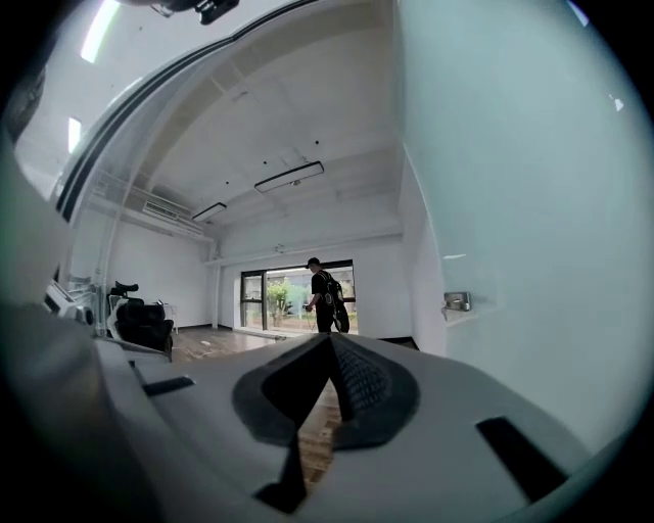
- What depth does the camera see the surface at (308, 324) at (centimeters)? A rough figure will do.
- 368 centimeters.
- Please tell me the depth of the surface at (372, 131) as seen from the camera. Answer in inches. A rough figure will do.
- 74 inches.
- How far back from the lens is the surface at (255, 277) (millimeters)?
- 4371 millimeters.
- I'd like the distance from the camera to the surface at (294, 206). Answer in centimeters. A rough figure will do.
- 369 centimeters.
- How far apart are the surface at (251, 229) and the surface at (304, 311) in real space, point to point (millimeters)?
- 2751 millimeters.
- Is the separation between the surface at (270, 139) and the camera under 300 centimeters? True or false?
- True.
